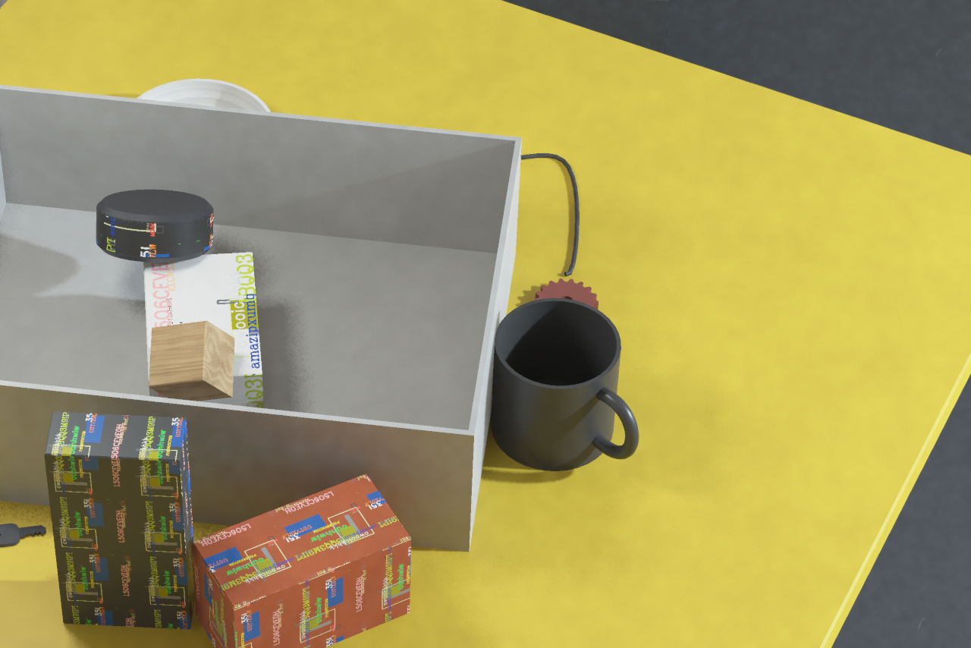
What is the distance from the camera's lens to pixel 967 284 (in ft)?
7.333

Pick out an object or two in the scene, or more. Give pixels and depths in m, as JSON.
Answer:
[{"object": "cube", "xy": [192, 361], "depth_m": 2.010}, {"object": "box", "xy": [304, 571], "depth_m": 1.912}]

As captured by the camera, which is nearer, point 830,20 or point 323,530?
point 323,530

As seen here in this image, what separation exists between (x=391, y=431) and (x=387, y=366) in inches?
7.94

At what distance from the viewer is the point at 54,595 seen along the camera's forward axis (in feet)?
6.542

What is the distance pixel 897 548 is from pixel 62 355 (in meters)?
1.114

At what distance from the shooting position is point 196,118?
2.175m

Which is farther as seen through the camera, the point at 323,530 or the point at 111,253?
the point at 111,253

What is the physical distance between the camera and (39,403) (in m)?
1.974

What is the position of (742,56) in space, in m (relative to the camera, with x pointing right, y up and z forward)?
(0.307, 0.320, 3.499)

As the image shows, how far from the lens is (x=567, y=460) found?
2.081 metres

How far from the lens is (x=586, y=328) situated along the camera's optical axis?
2.098 metres

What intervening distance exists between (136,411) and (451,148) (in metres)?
0.345

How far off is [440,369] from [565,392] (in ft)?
0.492

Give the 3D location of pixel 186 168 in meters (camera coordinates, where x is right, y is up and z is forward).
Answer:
(-0.226, 0.118, 2.212)

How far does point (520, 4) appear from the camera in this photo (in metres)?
3.120

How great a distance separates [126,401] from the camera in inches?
77.28

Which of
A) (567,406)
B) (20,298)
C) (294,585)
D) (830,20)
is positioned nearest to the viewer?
(294,585)
